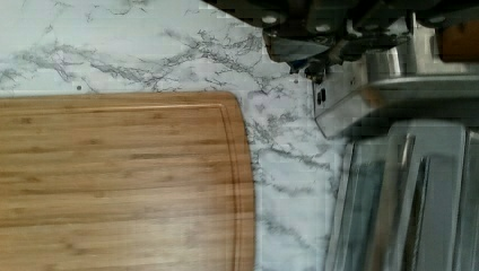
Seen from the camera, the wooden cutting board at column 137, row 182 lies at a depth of 43.3 cm.
